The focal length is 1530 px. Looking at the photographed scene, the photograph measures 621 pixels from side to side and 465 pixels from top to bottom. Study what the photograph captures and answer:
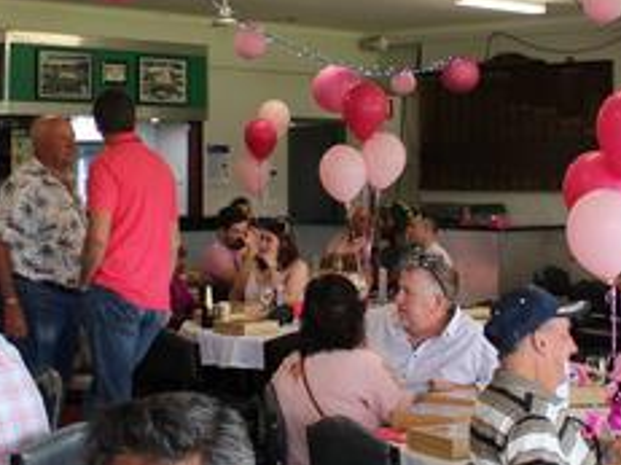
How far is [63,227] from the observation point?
23.0 ft

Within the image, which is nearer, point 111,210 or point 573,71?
point 111,210

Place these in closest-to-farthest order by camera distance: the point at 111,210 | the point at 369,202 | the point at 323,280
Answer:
the point at 323,280 → the point at 111,210 → the point at 369,202

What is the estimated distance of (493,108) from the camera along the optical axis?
664 inches

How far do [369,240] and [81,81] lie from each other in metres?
4.72

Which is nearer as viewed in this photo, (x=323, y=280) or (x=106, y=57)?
(x=323, y=280)

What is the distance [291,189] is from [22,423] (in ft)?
42.2

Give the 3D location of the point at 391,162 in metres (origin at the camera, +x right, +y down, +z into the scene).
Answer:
(0.55, -0.47, 10.43)

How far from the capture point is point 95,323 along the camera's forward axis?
6691 mm

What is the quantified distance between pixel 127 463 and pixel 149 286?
451 cm

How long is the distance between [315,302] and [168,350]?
8.57 feet

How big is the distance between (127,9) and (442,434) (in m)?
10.4

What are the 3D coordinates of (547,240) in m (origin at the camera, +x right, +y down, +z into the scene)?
(2.20, 0.08, 14.29)

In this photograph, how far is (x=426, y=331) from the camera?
573cm

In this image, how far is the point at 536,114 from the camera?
16.5m

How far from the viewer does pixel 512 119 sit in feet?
54.9

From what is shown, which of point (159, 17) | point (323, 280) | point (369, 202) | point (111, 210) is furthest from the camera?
point (159, 17)

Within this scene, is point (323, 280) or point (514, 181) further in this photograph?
point (514, 181)

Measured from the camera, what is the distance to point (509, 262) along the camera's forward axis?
13.8 m

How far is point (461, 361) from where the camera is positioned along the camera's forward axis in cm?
573

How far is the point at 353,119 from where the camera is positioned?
1073 centimetres

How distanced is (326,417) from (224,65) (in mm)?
11638

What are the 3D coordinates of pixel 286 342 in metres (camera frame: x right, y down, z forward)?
(-0.12, 0.55, 7.59)
